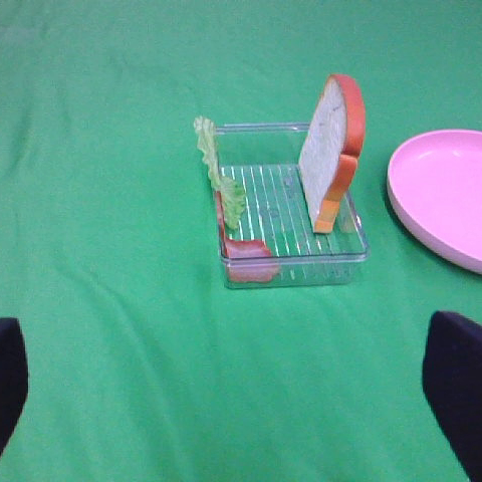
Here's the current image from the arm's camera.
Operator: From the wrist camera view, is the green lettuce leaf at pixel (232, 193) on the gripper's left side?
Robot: No.
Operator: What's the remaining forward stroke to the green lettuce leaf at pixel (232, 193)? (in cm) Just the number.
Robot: 41.4
